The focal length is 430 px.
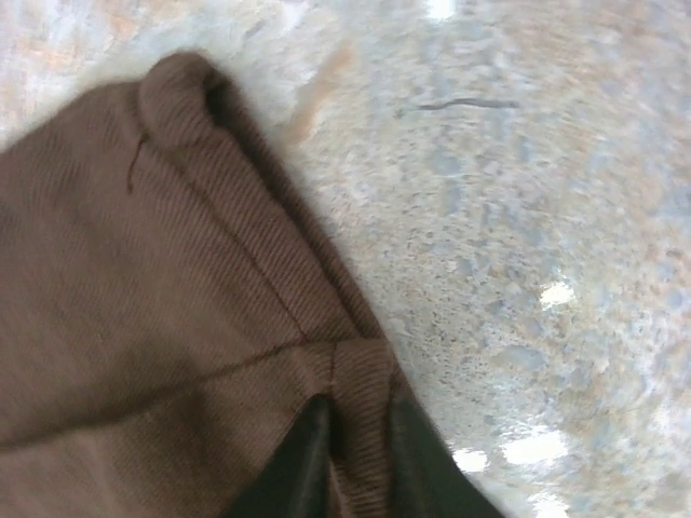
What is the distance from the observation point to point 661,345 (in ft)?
0.304

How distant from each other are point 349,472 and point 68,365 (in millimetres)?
86

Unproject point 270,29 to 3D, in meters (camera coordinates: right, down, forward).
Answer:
(-0.017, -0.048, 0.088)

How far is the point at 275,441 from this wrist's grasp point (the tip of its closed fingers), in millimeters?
27

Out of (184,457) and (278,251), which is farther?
(184,457)

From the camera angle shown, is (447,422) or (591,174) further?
(447,422)

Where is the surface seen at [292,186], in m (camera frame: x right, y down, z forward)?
(-0.013, -0.017, 0.096)

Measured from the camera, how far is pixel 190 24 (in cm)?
9.1

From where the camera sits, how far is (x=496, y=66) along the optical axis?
0.083 m

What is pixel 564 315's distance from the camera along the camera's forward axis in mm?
94

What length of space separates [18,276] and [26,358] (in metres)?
0.026

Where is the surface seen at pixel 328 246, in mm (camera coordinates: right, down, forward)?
(-5, -3, 98)

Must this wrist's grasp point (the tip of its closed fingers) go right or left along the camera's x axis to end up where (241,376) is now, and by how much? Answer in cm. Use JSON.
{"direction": "left", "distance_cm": 2.9}

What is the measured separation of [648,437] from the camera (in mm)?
99

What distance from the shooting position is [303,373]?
0.096 meters

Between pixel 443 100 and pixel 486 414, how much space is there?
0.246ft

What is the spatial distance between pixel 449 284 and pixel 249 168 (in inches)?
1.99

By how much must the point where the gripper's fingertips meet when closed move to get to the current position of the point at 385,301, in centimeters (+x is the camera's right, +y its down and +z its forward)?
(0.7, -2.5, 0.6)

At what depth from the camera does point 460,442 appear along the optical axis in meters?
0.109

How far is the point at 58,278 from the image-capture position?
109mm

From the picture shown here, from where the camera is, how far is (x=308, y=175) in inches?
3.76

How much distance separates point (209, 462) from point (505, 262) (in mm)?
92

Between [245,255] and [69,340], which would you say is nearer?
[245,255]

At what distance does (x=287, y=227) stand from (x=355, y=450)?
1.91 inches

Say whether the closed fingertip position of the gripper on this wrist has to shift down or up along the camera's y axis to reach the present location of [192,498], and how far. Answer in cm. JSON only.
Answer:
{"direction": "down", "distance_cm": 3.0}
